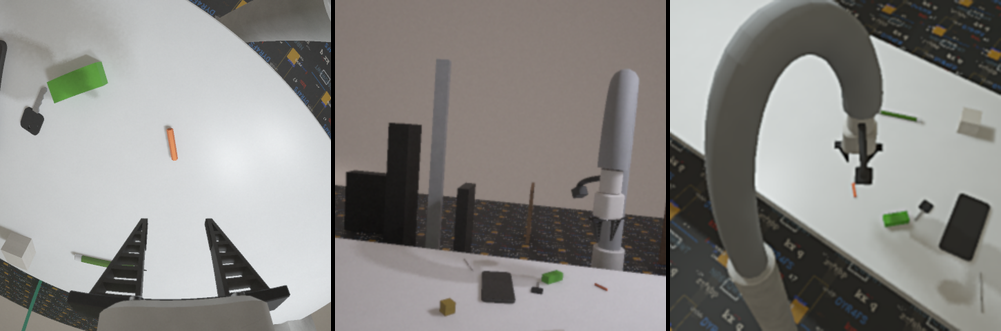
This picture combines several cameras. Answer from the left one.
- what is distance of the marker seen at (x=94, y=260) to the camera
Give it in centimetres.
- I'd say 30.4 centimetres.
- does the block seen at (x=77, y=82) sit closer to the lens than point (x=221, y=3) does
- Yes
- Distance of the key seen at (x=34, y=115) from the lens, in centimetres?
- Somewhere near 18.5 centimetres.
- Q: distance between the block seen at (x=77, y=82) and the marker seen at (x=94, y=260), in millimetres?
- Close to 277 millimetres.
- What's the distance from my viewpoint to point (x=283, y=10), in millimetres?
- 185 millimetres or so.
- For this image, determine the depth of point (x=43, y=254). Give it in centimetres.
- About 31.7 centimetres.
